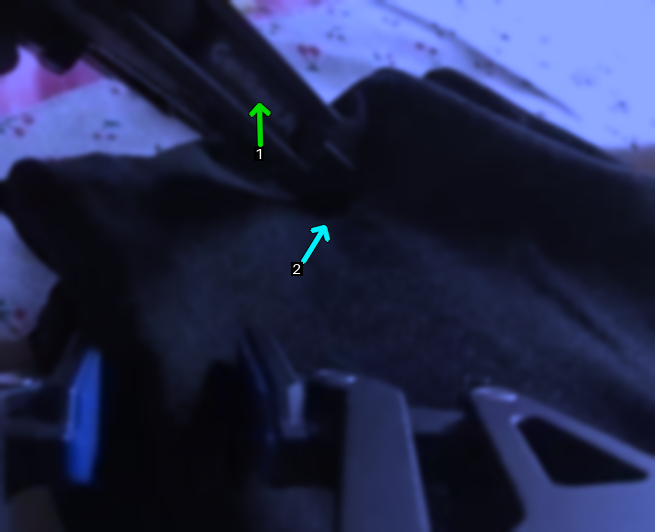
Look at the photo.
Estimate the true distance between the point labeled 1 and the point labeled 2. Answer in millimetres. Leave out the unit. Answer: 37
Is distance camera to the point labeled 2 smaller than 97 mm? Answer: nope
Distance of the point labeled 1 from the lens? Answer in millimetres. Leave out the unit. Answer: 167
